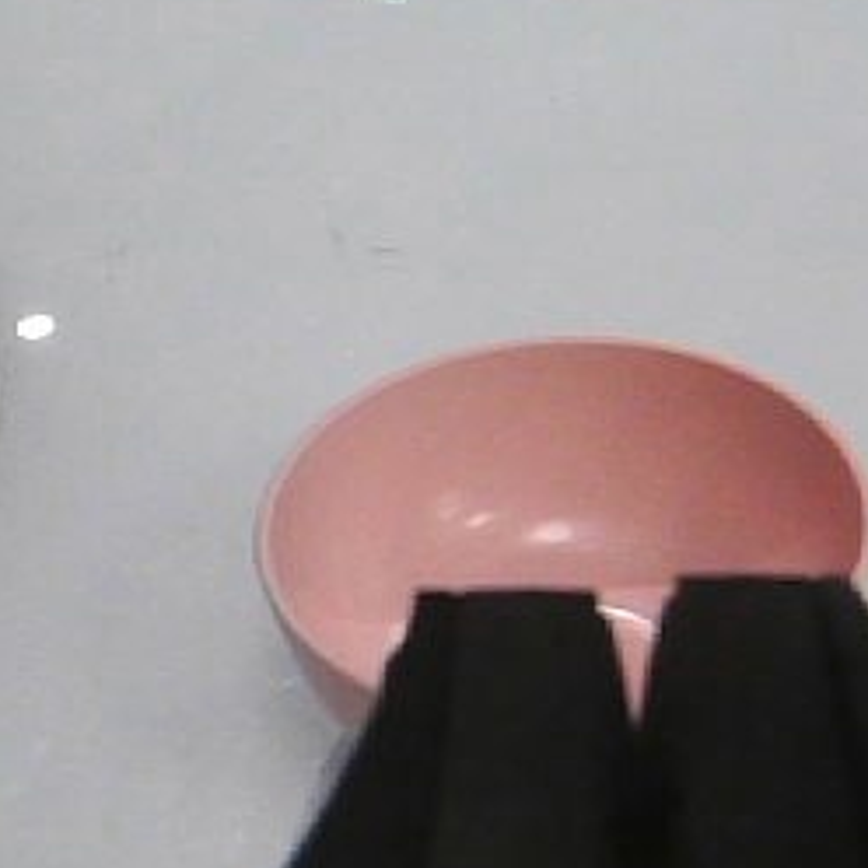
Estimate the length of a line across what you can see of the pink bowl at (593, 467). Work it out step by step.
Actual span ≈ 13.6 cm
Edges: (256, 542), (867, 503)
Span in the image = √((867 − 256)² + (542 − 503)²) = 612 px
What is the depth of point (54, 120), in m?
0.694
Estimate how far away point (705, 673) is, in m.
0.102
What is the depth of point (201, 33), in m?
0.773
